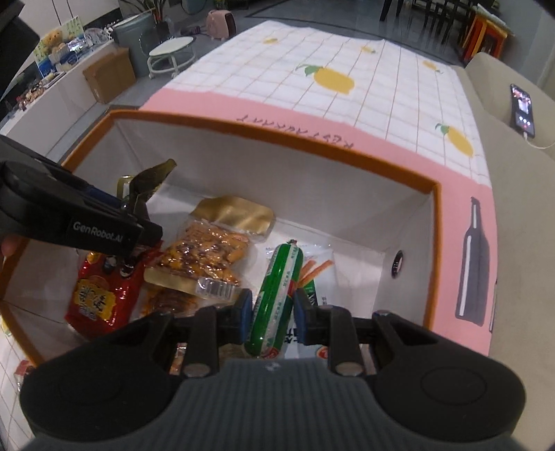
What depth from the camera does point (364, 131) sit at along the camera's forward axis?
0.330 metres

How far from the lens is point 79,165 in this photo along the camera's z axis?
7.41 inches

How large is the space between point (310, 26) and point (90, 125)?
1.794 metres

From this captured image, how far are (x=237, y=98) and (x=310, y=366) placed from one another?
16.01 inches

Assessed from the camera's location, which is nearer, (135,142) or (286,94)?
(135,142)

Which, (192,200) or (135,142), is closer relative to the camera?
(135,142)

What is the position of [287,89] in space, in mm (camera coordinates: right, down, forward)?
(23, -239, 383)

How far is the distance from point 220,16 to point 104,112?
39.09 inches

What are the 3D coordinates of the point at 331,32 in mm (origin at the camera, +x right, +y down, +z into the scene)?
(455, -1591, 1557)

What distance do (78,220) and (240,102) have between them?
342 mm

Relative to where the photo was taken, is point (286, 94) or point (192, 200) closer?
point (192, 200)

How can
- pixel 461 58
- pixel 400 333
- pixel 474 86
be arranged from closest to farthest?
1. pixel 400 333
2. pixel 474 86
3. pixel 461 58

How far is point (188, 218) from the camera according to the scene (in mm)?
256

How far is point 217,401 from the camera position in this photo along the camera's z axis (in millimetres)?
45

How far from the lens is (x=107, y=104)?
3.732 ft

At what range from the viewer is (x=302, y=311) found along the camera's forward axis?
3.97 inches

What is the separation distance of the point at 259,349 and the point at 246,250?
0.133m

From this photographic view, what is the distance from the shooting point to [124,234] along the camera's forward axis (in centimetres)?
12.1

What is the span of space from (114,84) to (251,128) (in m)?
1.517

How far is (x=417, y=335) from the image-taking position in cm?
7.1

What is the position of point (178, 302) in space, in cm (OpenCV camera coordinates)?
(-8.3, 5.9, 21.3)

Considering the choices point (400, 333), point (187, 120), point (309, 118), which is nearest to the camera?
point (400, 333)

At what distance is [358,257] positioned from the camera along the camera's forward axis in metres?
0.240
